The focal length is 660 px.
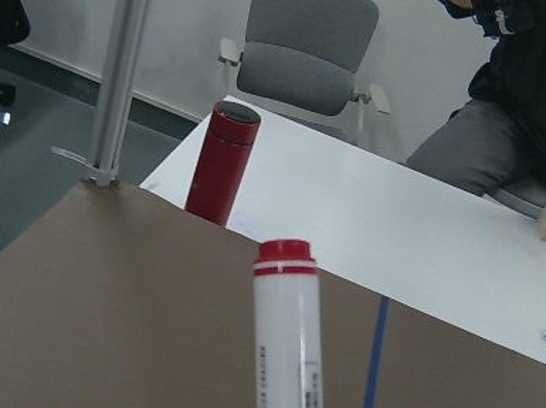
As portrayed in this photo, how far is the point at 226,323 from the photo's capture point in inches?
26.81

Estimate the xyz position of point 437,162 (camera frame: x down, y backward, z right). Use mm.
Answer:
(-97, -1559, 384)

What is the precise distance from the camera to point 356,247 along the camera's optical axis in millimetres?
1113

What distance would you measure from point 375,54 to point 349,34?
8.48 inches

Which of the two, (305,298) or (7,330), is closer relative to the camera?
(305,298)

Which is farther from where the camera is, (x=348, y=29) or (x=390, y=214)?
(x=348, y=29)

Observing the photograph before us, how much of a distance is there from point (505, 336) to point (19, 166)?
5.949 ft

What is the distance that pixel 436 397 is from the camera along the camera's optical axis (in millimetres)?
689

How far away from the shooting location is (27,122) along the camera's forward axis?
8.427ft

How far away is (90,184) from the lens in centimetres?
80.7

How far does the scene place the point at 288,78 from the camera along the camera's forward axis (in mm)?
2296

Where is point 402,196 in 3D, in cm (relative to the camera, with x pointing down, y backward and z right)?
(-1.5, -132.7, 25.7)

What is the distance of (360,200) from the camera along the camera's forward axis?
49.64 inches

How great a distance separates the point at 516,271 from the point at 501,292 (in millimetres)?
102

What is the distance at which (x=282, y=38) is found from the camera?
2.319 metres

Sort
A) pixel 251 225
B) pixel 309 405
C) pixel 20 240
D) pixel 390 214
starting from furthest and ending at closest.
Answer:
pixel 390 214
pixel 251 225
pixel 20 240
pixel 309 405

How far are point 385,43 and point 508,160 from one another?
3.432 ft

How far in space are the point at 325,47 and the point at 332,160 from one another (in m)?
1.095

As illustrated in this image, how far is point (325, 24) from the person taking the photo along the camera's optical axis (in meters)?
2.330

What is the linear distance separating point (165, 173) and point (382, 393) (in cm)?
53.2

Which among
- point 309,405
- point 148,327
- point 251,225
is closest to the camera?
point 309,405

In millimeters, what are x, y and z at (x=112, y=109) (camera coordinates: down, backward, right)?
(-111, -771, -188)
